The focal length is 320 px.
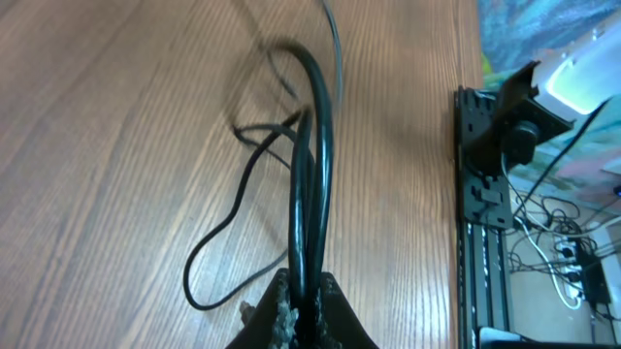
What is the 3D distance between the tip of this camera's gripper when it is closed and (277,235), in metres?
0.305

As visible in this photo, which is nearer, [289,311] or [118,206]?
[289,311]

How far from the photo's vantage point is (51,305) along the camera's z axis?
0.327 metres

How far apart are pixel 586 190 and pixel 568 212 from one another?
0.467 feet

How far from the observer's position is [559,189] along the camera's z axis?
142.5 cm

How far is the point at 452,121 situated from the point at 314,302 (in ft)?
1.673

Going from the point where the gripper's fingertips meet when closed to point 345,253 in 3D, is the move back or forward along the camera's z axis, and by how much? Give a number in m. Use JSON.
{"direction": "forward", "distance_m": 0.301}

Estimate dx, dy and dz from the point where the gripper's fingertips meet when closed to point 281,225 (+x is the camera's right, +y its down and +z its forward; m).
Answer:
(-0.037, 0.030, 0.306)

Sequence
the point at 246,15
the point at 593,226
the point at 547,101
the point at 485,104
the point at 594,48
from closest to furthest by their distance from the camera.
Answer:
the point at 594,48
the point at 547,101
the point at 485,104
the point at 246,15
the point at 593,226

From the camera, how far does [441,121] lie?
0.516 metres

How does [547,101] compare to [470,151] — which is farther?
[470,151]

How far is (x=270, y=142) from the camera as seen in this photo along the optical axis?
1.451ft

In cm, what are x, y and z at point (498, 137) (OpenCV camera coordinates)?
(22.3, -4.5, 37.4)

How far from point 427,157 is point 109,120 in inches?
18.10

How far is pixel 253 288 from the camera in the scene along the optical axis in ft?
1.190

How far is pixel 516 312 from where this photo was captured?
4.017ft

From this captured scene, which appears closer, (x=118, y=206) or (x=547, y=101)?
(x=547, y=101)

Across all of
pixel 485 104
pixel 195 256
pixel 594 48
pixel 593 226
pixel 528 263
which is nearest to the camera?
pixel 594 48

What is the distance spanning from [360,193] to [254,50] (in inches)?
11.73

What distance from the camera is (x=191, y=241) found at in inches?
14.81

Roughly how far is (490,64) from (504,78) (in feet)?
0.249

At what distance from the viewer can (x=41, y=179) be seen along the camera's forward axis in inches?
15.06

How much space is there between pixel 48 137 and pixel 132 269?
0.714 feet

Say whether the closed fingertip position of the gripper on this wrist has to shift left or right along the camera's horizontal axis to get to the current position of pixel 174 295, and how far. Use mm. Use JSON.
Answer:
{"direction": "left", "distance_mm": 151}

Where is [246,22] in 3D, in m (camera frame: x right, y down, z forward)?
(-0.114, -0.268, 0.553)

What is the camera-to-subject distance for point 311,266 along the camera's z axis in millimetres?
76

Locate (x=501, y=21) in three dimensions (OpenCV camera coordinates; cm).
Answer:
(50.3, -40.7, 82.9)
